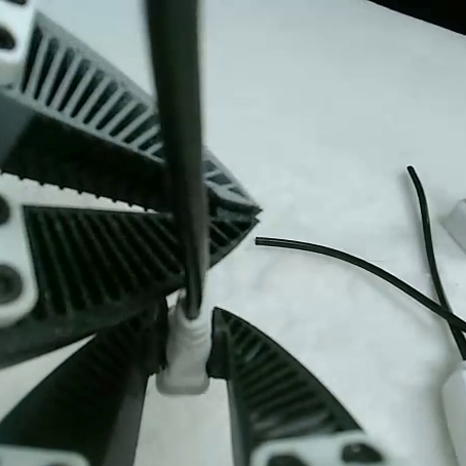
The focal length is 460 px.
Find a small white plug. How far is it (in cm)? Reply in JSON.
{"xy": [181, 361], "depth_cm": 12.1}
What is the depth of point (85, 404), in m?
0.089
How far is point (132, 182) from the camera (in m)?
0.103
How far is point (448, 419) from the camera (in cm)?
19.3
